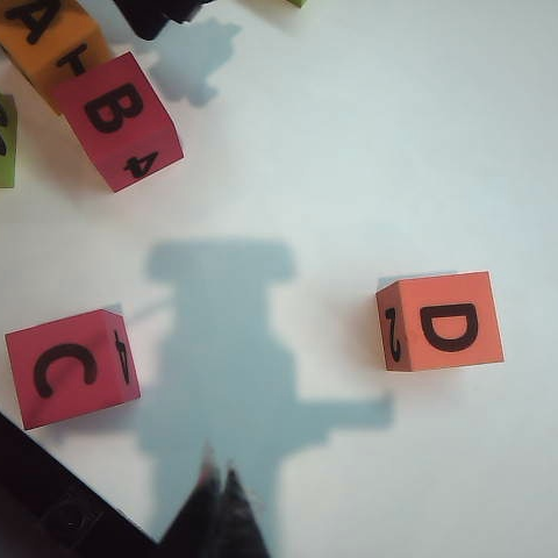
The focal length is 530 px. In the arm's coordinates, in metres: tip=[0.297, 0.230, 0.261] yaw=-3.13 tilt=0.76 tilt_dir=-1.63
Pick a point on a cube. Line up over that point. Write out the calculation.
Cube: pixel (42, 38)
Where the gripper would land: (234, 416)
Error right in the picture ~ -0.115 m
Error up in the picture ~ 0.209 m
Picture right, in the arm's axes = (cos(yaw), sin(yaw)) = (cos(-3.13), sin(-3.13)) = (-1.000, -0.012)
Picture up, in the arm's axes = (-sin(yaw), cos(yaw)) = (0.012, -1.000)
Move = error right * picture right + error up * picture up = -0.115 * (-1.000, -0.012) + 0.209 * (0.012, -1.000) = (0.118, -0.208) m
Goal = tip + move = (0.297, 0.230) + (0.118, -0.208) = (0.415, 0.022) m
Distance to move = sqrt(0.118**2 + (-0.208)**2) = 0.239 m
Lined up before moving (within 0.02 m)? 0.239 >= 0.02, so no
